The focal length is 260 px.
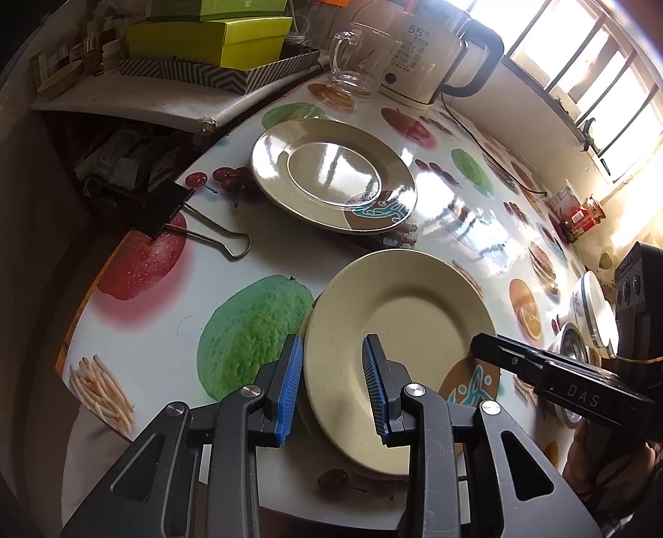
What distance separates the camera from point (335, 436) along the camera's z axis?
0.105 meters

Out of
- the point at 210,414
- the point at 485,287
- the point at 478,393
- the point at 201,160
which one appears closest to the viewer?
the point at 210,414

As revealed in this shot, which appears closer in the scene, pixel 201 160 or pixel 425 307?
pixel 425 307

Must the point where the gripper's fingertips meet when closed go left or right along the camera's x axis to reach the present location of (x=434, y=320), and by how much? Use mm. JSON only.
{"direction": "right", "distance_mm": 70}

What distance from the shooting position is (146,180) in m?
0.440

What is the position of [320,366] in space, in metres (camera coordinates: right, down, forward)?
(-0.004, 0.044, 0.120)

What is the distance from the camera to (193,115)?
0.212 m

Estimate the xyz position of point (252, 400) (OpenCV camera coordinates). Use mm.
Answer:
(-24, 39, 72)

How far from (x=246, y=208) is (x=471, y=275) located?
211mm

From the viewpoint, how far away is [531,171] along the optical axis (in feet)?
1.696

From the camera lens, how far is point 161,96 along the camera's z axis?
0.218 m

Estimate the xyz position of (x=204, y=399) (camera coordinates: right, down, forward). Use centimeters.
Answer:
(-7.1, 6.9, 12.0)

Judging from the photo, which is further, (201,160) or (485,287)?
(485,287)

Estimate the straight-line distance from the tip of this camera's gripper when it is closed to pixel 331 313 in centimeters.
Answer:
1.7

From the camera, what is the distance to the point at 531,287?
25.5 centimetres

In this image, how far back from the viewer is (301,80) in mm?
345

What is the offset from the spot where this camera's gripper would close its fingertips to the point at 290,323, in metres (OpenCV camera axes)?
(-0.024, -0.006, 0.024)

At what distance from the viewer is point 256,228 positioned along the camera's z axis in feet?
0.574

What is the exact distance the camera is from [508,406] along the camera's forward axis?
173 millimetres

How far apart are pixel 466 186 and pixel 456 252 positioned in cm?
13.4

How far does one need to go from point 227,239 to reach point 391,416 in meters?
0.149

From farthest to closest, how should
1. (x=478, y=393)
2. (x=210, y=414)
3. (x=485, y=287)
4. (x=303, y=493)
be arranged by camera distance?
(x=485, y=287) > (x=478, y=393) > (x=303, y=493) > (x=210, y=414)

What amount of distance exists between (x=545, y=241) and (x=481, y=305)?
34.0cm

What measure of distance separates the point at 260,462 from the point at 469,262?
0.804 ft

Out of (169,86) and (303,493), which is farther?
(169,86)

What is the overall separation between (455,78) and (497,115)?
0.150m

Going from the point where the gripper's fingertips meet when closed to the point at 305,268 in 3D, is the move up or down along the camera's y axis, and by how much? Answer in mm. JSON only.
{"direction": "up", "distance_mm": 41}
